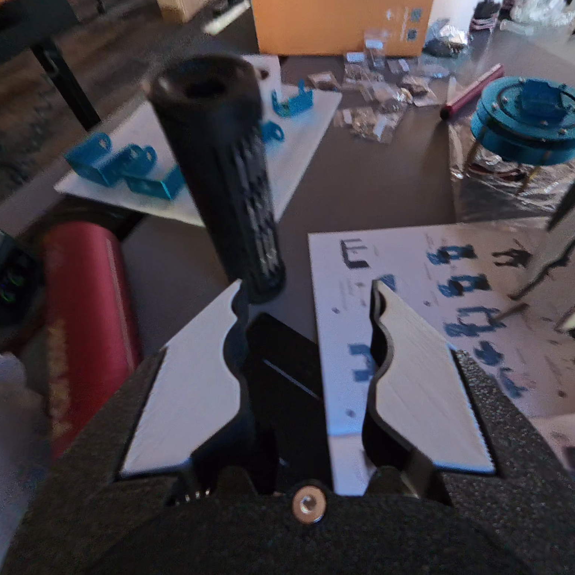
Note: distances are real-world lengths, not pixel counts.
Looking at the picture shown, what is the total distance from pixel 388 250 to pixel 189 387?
283mm

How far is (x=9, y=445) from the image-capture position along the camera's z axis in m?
0.20

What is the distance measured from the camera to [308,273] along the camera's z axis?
12.26 inches

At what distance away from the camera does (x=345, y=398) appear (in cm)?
23.4

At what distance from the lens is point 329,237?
33.5 centimetres

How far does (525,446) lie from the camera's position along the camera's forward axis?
0.06 m

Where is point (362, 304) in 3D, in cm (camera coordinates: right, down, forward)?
(7.5, 1.7, 28.4)

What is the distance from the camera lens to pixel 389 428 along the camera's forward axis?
0.212 feet

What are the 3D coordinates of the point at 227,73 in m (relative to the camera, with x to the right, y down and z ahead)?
(-0.029, -0.110, 0.168)

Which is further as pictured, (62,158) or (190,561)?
(62,158)

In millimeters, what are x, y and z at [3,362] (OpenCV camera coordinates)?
(-221, 61, 254)

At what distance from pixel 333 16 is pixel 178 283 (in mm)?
513

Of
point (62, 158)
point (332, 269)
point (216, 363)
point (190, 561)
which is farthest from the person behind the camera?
point (62, 158)

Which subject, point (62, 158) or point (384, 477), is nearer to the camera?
point (384, 477)

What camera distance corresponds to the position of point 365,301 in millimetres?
285

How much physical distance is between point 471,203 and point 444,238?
6.9 centimetres

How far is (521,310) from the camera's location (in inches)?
10.44

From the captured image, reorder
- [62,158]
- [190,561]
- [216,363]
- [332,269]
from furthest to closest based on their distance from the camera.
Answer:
[62,158], [332,269], [216,363], [190,561]

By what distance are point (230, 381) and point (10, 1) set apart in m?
1.33

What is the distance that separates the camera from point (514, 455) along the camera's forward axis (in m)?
0.06

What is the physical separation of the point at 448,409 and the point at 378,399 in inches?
0.66

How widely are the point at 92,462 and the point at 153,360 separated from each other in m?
0.03
